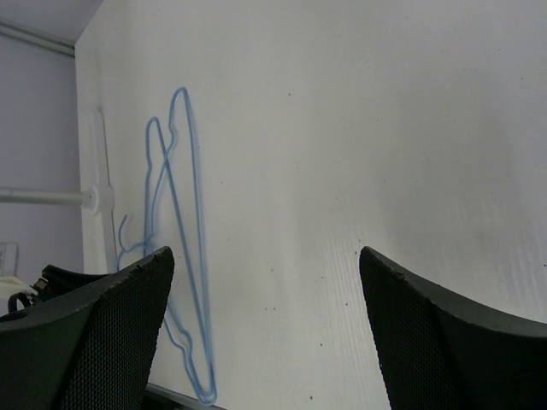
camera-to-point at <217, 111> minus camera-to-point at <399, 113>? (Unit: cm) Digits only.
Answer:
15.0
dist the point at <355, 29> to the point at <217, 111>? (Unit: cm) Digits only.
Answer:
18.6
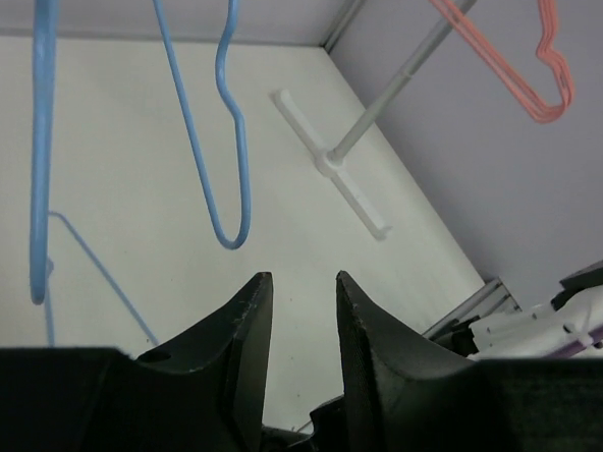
camera-to-point at <289, 24> minus camera-to-point at <310, 262>? (Unit: cm) Digits only.
Answer:
29.1
dist the point at <257, 37> to the point at <345, 232>? (Unit: cm) Digits only.
Answer:
52.5
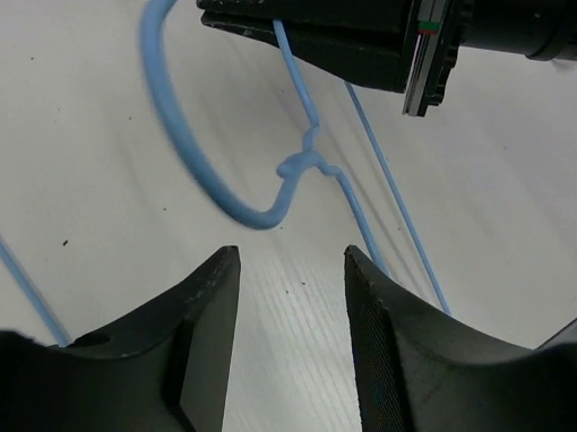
camera-to-point at <129, 50> minus camera-to-point at <418, 404>? (Unit: cm) Digits only.
Answer:
22.4
dist the point at <418, 404> to the point at <129, 50>? (Unit: cm) Digits only.
Answer:
29.0
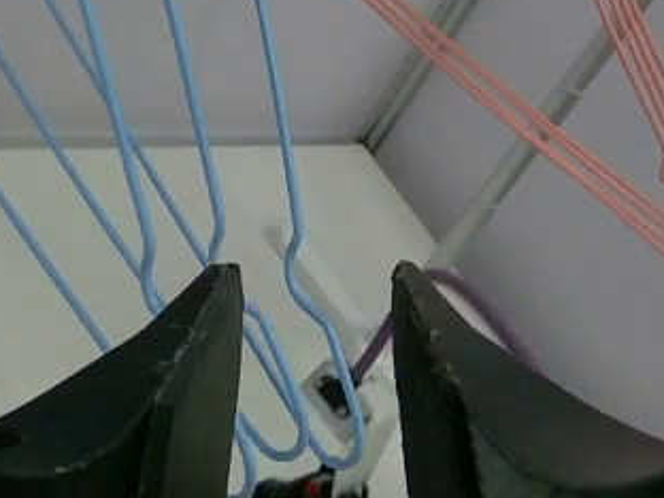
camera-to-point at <124, 75> minus camera-to-point at <477, 454>? (Unit: cm) Digits only.
Answer:
86.6
dist the point at <324, 177> to the point at <562, 326>? (Unit: cm) Digits only.
Answer:
36.4
